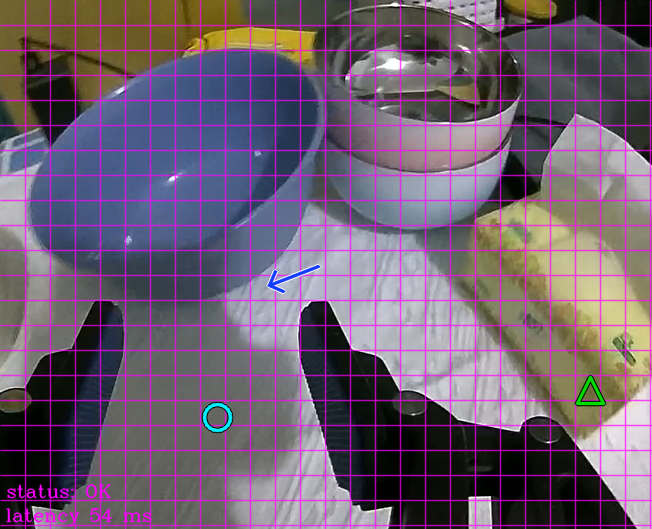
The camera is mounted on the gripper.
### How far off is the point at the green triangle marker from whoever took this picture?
The depth is 17.9 cm.

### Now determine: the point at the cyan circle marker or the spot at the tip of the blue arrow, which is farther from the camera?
The spot at the tip of the blue arrow is the farther one.

